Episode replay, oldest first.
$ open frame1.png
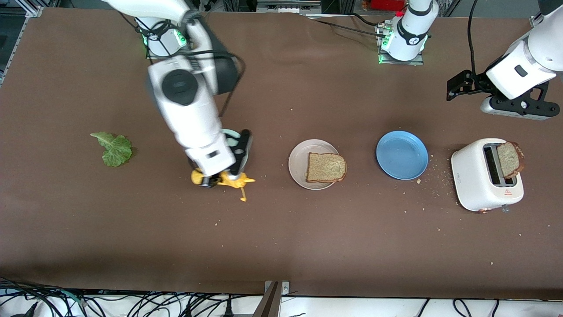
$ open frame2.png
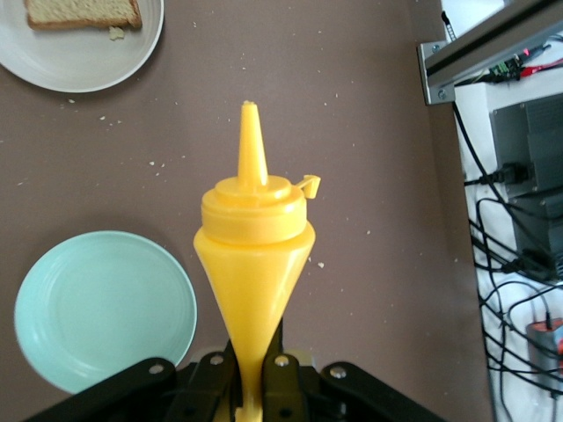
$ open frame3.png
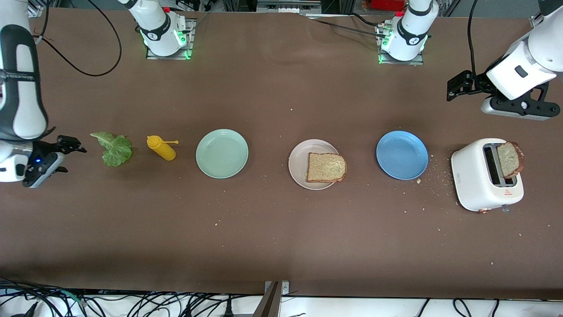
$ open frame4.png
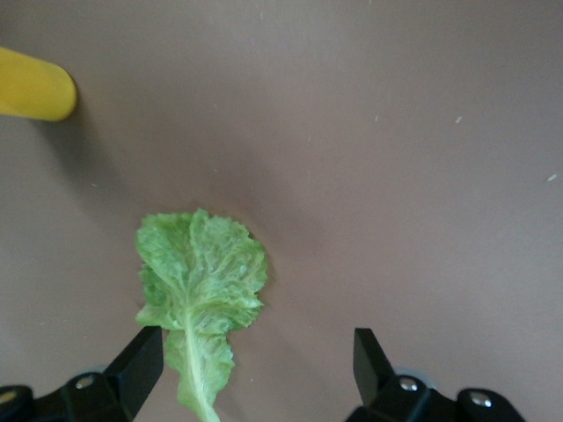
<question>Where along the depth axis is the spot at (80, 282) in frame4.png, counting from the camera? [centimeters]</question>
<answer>31.6</answer>
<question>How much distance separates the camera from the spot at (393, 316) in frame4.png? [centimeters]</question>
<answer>26.1</answer>
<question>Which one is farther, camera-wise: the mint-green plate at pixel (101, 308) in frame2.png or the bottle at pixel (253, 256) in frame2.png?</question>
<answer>mint-green plate</answer>
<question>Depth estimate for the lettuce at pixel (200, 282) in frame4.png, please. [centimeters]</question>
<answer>26.7</answer>
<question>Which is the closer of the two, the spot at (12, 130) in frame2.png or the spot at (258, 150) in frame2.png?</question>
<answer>spot at (258, 150) in frame2.png</answer>
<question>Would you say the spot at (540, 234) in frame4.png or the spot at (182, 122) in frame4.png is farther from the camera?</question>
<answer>spot at (182, 122) in frame4.png</answer>
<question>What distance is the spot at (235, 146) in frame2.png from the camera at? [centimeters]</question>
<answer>42.8</answer>
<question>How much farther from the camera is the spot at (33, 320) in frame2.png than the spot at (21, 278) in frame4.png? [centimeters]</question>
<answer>6.1</answer>
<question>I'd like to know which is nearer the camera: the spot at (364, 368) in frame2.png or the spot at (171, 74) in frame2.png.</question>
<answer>spot at (171, 74) in frame2.png</answer>
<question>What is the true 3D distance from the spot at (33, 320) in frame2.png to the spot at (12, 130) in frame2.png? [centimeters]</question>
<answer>22.1</answer>
